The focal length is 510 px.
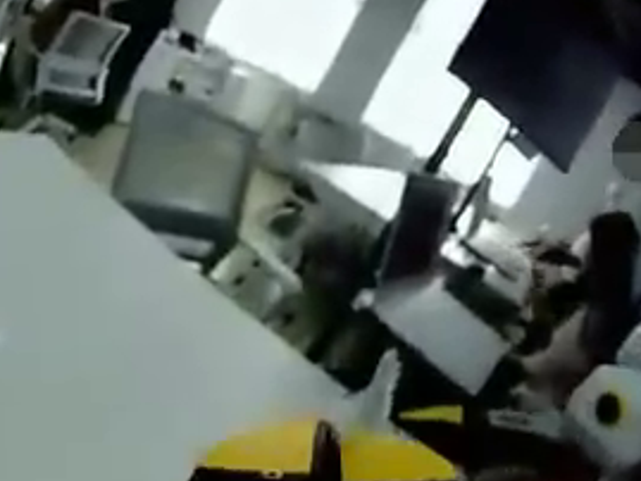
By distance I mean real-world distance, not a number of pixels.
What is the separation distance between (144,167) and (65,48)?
173.8 centimetres

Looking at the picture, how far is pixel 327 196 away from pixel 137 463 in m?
1.83

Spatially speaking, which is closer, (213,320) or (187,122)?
(213,320)

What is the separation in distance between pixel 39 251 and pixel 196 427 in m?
0.37

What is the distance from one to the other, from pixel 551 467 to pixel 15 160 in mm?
1029

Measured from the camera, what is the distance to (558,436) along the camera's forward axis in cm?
31.2

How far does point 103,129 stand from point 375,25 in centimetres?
282.6

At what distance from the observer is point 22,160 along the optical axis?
0.91 m

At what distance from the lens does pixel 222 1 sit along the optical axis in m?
5.28

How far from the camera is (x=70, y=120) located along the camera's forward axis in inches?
128.96

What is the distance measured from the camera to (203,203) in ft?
4.85

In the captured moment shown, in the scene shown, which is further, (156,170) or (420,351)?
(156,170)

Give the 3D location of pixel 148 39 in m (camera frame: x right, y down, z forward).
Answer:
(-1.233, -1.404, 3.237)

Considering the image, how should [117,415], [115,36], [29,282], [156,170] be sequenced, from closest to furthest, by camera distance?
1. [117,415]
2. [29,282]
3. [156,170]
4. [115,36]

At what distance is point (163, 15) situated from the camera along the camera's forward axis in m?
3.16

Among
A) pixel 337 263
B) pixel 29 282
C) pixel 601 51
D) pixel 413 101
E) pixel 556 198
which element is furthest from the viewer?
pixel 413 101

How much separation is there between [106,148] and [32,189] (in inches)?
107.32

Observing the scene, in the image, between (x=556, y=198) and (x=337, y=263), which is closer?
(x=337, y=263)

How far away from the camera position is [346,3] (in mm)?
4788

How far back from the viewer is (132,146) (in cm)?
128.2

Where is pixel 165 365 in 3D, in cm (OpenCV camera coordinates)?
(-20.7, 17.1, 64.5)

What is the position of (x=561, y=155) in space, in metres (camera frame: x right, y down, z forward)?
(0.525, -0.175, 1.002)

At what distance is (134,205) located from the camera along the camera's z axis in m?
1.31
